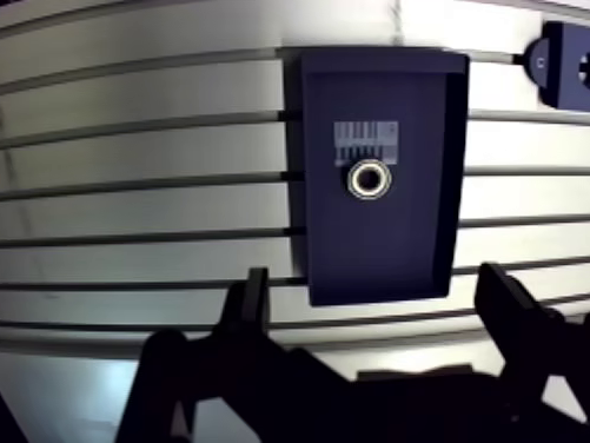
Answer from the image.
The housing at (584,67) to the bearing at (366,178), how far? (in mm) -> 231 mm
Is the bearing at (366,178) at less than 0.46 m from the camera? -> yes
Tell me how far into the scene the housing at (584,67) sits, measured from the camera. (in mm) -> 330 mm
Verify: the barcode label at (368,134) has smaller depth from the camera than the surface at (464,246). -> yes
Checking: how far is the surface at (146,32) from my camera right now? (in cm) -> 31.4 cm
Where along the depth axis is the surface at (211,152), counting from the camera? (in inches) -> 14.1 in
